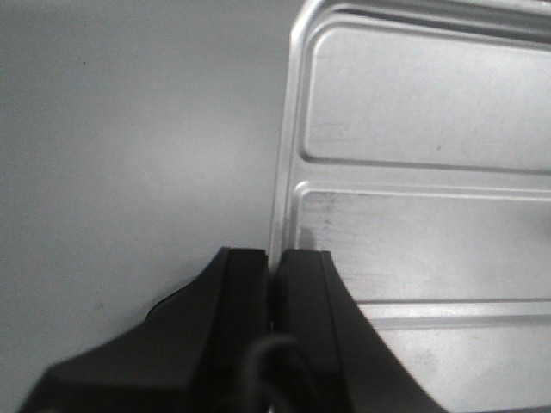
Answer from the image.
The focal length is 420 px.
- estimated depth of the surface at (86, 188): 975 mm
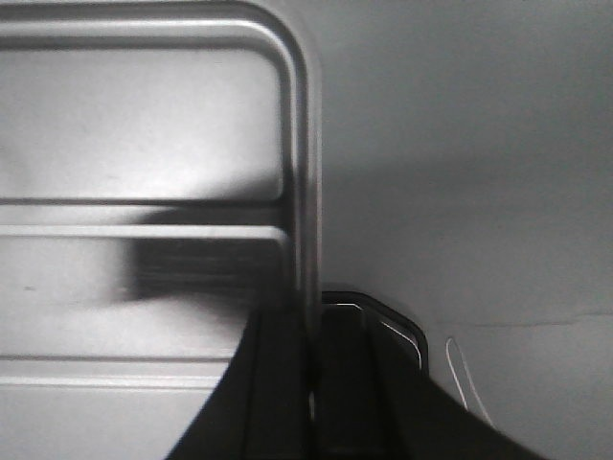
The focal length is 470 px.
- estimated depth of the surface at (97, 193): 123 mm
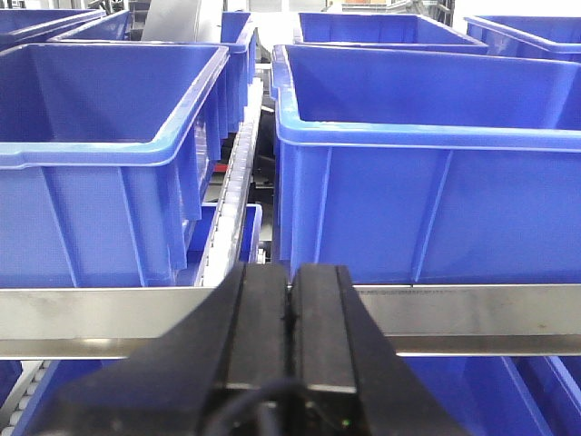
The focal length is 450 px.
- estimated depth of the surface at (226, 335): 82 mm
